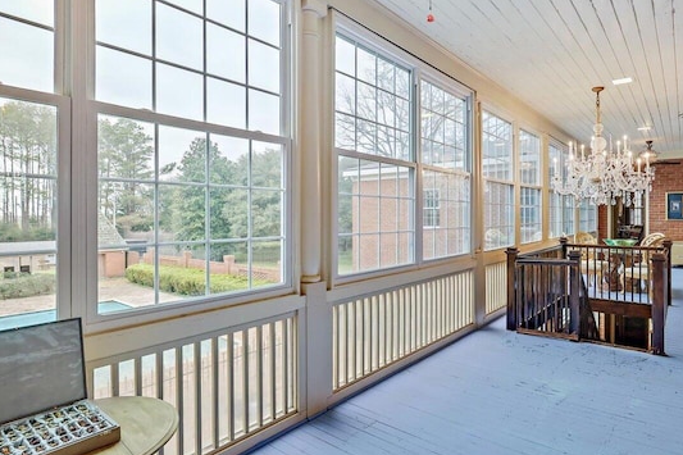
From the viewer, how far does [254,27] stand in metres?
2.57

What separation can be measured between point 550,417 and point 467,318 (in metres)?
1.98

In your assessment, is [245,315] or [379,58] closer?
[245,315]

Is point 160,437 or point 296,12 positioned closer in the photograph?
point 160,437

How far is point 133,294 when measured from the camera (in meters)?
2.05

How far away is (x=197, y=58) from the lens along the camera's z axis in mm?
2291

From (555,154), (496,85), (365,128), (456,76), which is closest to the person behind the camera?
(365,128)

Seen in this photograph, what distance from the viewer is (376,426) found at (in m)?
2.68

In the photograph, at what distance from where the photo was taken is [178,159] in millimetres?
2214

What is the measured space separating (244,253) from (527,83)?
168 inches

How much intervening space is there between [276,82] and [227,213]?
912 mm

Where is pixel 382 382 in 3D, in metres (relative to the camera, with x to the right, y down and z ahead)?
(0.33, 1.23, 3.35)

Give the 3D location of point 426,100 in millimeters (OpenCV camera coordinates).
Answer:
(830, -1239, 4038)

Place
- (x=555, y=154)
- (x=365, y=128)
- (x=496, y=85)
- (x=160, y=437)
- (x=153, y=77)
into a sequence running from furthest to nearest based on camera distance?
(x=555, y=154), (x=496, y=85), (x=365, y=128), (x=153, y=77), (x=160, y=437)

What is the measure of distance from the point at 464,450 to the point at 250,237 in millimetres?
1735

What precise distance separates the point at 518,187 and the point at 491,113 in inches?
50.3

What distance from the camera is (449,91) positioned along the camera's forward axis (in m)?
4.36

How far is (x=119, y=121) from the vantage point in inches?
78.9

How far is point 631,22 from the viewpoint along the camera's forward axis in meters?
3.28

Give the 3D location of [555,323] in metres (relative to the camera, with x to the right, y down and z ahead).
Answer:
(2.39, 1.07, 4.56)

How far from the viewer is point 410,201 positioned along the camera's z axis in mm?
3774

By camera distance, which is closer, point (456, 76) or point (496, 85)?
point (456, 76)

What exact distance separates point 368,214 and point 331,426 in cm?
154
